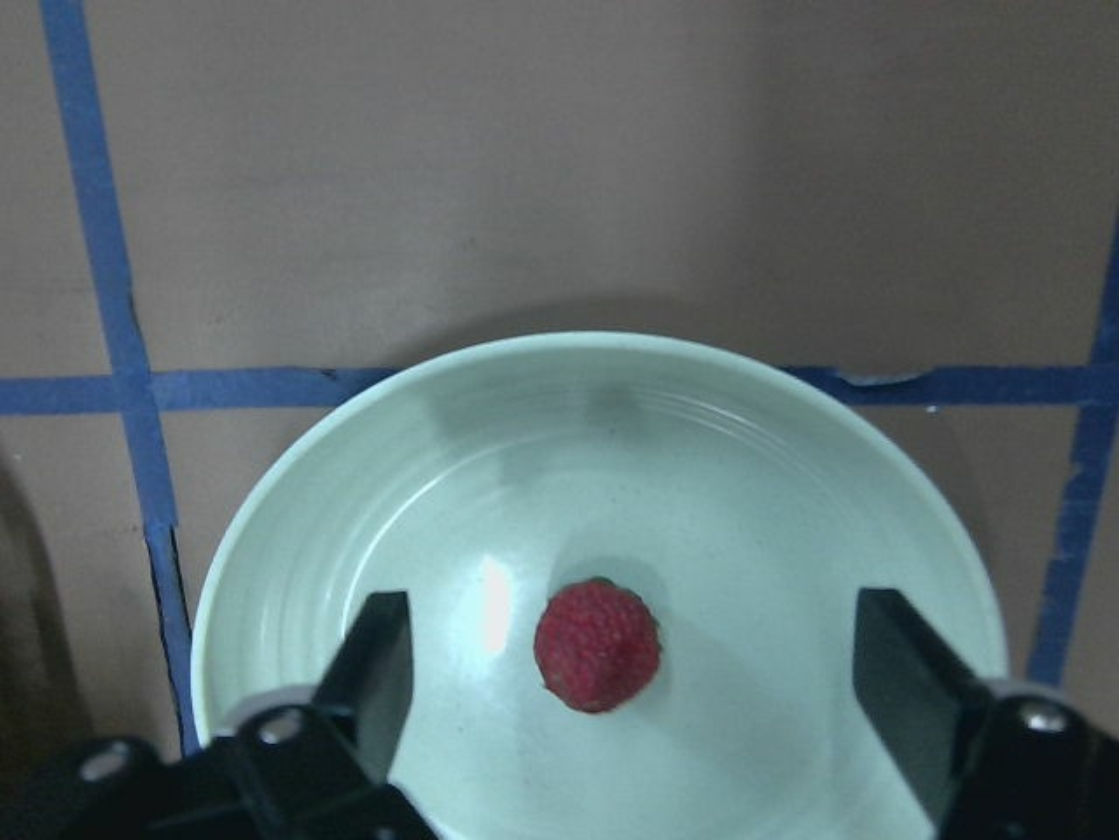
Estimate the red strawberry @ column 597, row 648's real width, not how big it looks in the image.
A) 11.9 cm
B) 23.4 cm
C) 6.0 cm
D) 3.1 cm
D)
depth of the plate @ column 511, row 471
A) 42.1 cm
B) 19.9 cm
B)
